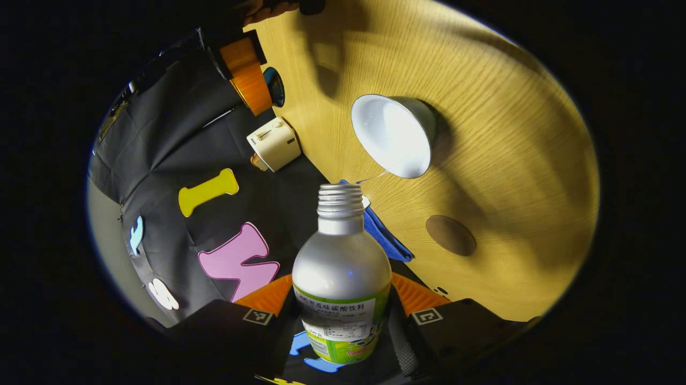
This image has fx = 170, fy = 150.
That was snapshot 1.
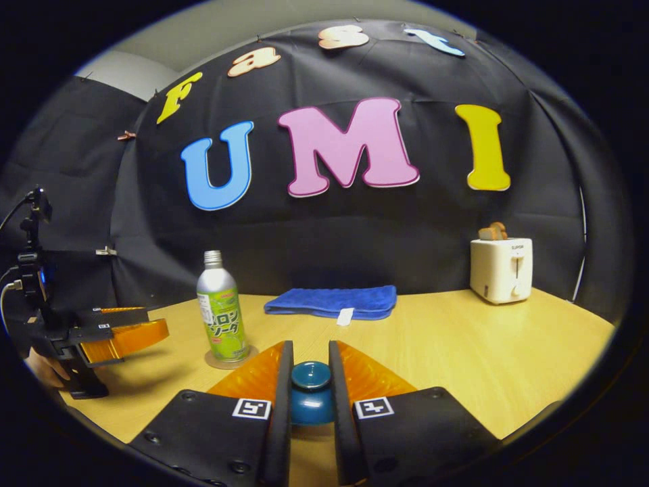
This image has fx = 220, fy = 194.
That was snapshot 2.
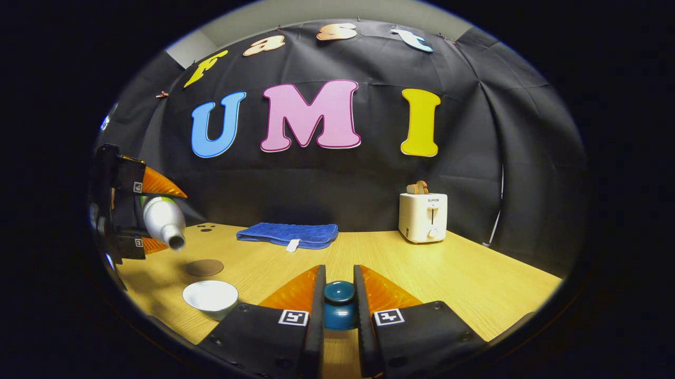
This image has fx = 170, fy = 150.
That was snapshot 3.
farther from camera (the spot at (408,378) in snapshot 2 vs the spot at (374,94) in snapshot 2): the spot at (374,94) in snapshot 2
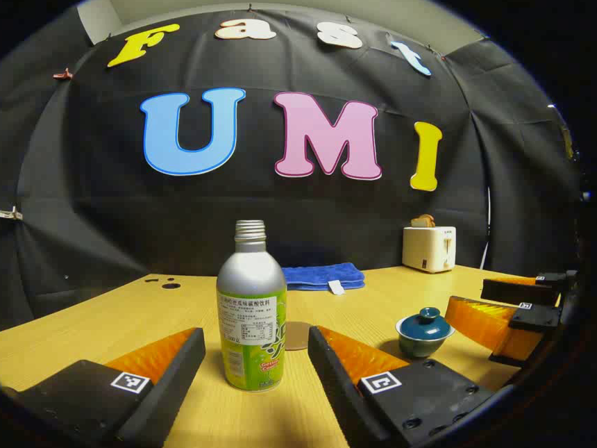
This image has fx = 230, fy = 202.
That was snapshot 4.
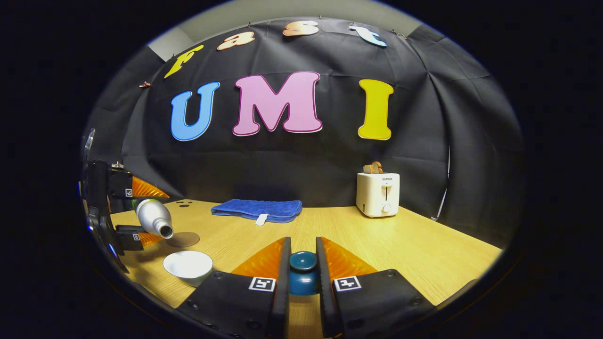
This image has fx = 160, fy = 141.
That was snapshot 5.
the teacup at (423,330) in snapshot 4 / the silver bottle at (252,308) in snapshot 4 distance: 7.8 inches
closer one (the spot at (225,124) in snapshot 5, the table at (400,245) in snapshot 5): the table at (400,245) in snapshot 5
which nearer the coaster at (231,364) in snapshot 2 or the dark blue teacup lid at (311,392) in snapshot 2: the dark blue teacup lid
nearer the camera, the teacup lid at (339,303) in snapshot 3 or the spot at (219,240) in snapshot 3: the teacup lid at (339,303) in snapshot 3
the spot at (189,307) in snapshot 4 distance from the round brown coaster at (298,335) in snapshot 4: 9.7 inches
